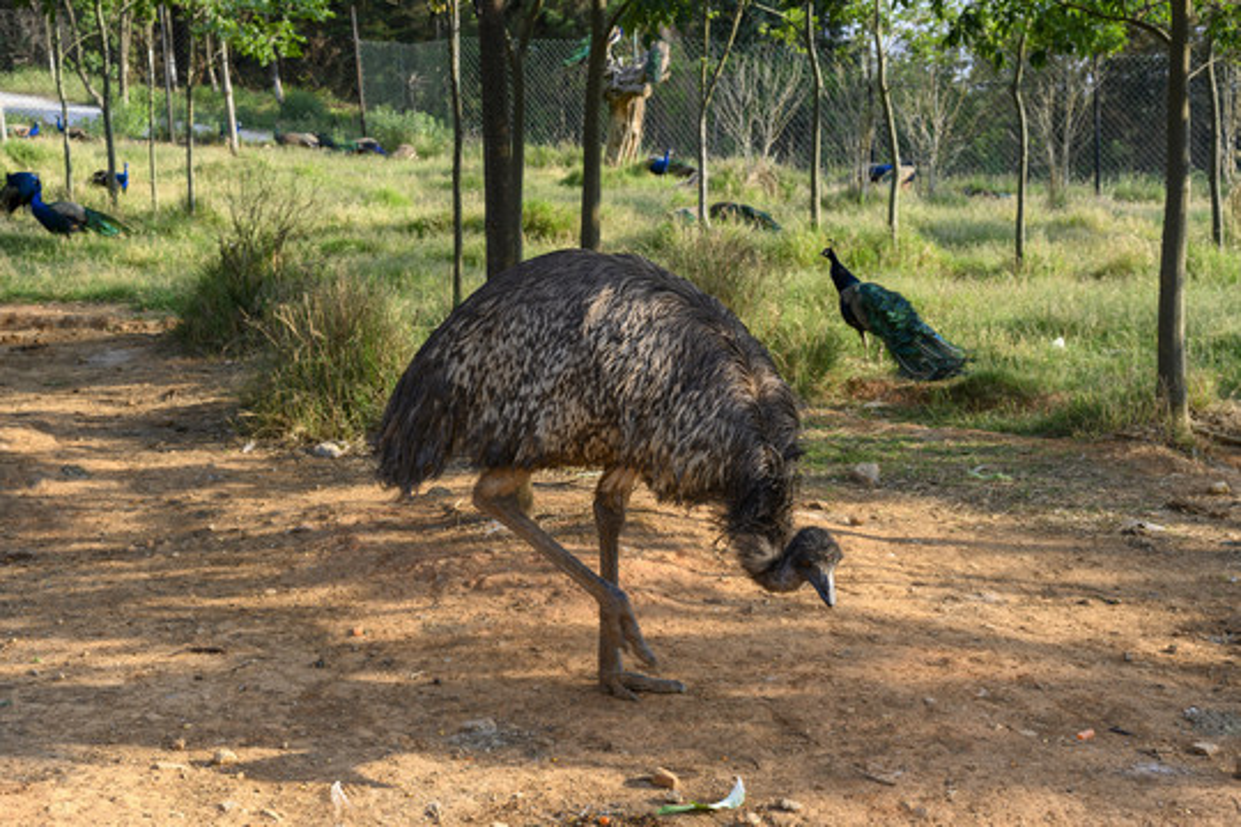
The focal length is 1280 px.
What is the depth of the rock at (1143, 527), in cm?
620.3
